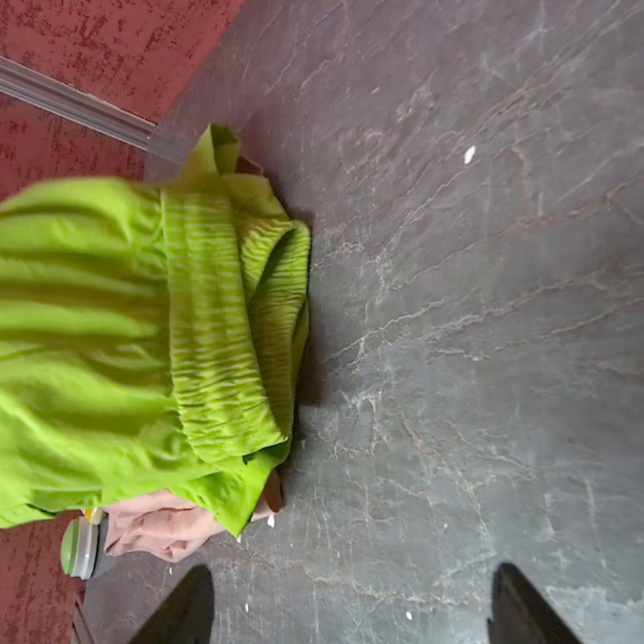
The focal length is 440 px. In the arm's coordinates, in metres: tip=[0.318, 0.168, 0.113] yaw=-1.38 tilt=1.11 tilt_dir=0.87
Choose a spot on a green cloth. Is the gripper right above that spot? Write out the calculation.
Green cloth: at (113, 307)
Going straight down, the gripper lands at: (565, 553)
Gap right in the image ≈ -0.190 m
Gap up in the image ≈ 0.116 m
Image right, in the arm's axes = (cos(yaw), sin(yaw)) = (cos(-1.38), sin(-1.38)) = (0.190, -0.982)
Image up, in the arm's axes = (-sin(yaw), cos(yaw)) = (0.982, 0.190)
Move = gap right × image right + gap up × image up = -0.190 × (0.190, -0.982) + 0.116 × (0.982, 0.190) = (0.078, 0.209) m
Goal = tip + move = (0.318, 0.168) + (0.078, 0.209) = (0.396, 0.377) m
Length of the move = √(0.078² + 0.209²) = 0.223 m
Lined up (within 0.02 m)? 0.223 ≥ 0.02, so no
